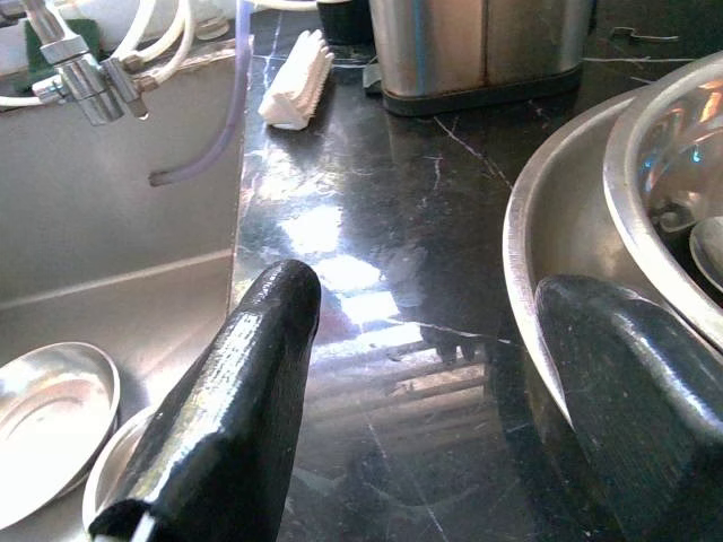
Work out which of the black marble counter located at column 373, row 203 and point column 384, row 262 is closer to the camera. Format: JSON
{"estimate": "point column 384, row 262"}
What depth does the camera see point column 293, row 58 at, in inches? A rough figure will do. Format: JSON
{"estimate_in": 11}
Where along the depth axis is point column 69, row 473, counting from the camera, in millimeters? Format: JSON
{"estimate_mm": 385}
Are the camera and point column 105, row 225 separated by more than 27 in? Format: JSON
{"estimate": false}
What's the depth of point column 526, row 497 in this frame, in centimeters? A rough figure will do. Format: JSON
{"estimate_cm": 11}
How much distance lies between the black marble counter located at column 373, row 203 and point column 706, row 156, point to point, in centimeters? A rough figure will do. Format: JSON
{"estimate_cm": 12}
